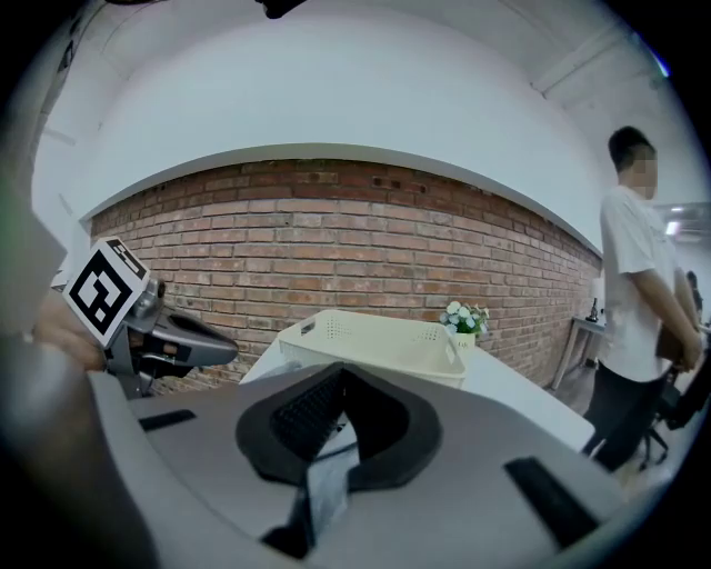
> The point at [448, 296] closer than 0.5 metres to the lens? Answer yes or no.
no
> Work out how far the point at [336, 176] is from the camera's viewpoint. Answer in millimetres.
572 millimetres.
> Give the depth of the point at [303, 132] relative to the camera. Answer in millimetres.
I'd say 416 millimetres.
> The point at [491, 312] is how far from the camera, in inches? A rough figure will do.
Maybe 27 inches.
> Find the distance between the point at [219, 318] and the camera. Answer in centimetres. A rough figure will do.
60 centimetres, roughly.
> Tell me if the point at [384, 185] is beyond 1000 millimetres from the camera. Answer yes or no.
no
